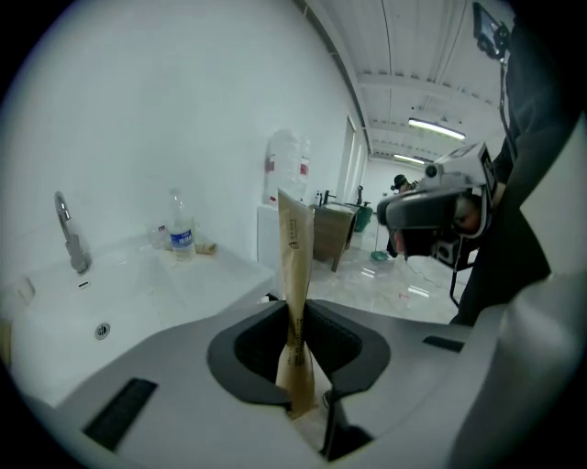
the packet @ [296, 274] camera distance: 10.1 cm.
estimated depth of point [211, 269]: 37.4 cm.
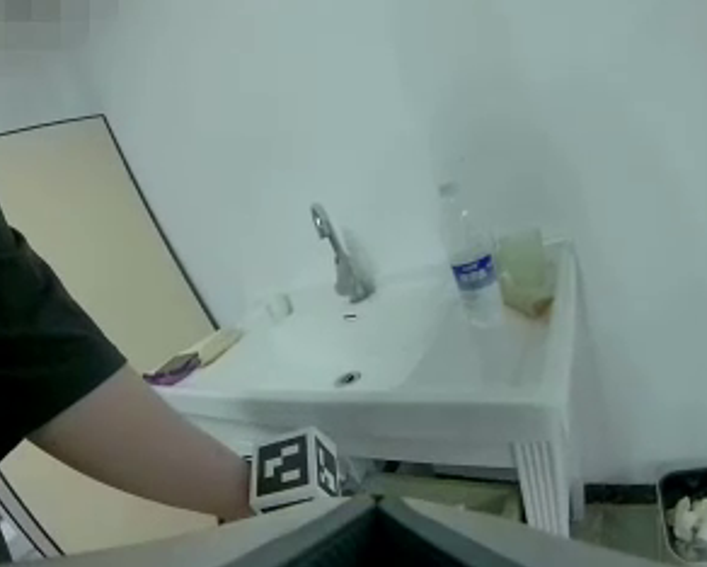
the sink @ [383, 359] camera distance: 82.7 cm.
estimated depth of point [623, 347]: 67.5 cm.
